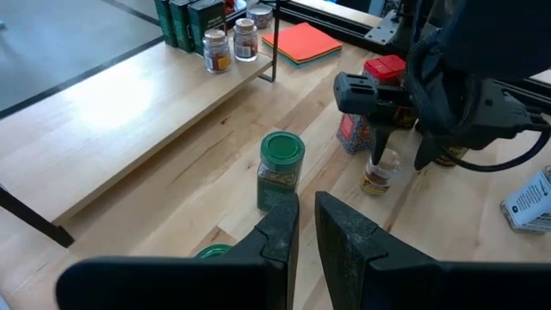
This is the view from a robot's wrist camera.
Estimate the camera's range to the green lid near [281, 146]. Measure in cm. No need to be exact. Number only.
28
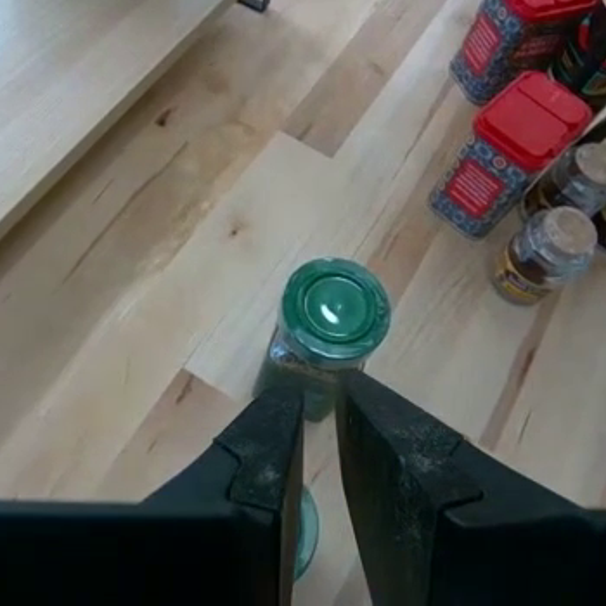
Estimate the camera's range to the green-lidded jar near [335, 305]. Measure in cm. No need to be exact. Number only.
22
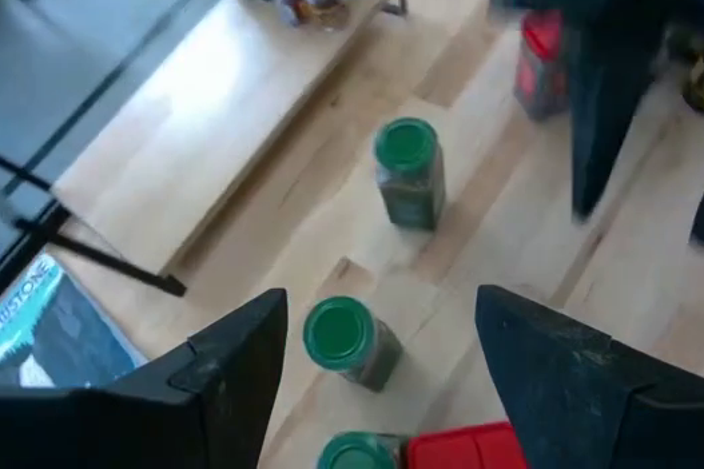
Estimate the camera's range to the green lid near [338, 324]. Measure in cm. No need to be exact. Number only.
26
